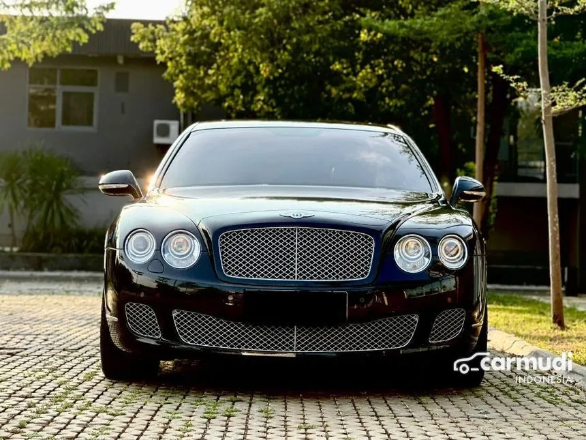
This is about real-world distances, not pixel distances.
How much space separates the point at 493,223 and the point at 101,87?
413 inches

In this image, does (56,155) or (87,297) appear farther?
(56,155)

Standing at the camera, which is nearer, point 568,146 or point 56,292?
point 56,292

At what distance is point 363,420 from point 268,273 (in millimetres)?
983

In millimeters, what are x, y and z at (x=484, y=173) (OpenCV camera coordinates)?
(3929, -952, 22594)

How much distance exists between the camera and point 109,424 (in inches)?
203

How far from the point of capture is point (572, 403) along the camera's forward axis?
6.19m

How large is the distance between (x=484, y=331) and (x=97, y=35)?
2163 cm

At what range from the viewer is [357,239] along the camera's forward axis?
6.00m

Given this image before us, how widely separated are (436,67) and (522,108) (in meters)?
6.92

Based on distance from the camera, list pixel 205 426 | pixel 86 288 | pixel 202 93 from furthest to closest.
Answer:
1. pixel 202 93
2. pixel 86 288
3. pixel 205 426

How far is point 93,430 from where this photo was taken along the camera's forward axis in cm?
499

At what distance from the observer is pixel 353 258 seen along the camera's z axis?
5.97 m

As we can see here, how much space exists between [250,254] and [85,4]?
1623cm

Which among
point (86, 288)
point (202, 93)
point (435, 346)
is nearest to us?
point (435, 346)

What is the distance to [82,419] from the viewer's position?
5250mm

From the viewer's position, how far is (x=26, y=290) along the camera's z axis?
16.4 metres

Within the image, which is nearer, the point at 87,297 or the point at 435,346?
the point at 435,346

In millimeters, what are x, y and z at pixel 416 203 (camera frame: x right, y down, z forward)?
(750, -99, 6664)

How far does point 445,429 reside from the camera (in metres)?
5.24

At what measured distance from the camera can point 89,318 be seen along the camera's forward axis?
11.2 m

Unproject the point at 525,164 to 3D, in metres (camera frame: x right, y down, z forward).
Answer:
(5.81, -1.38, 27.55)

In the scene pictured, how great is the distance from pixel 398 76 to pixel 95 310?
38.0ft
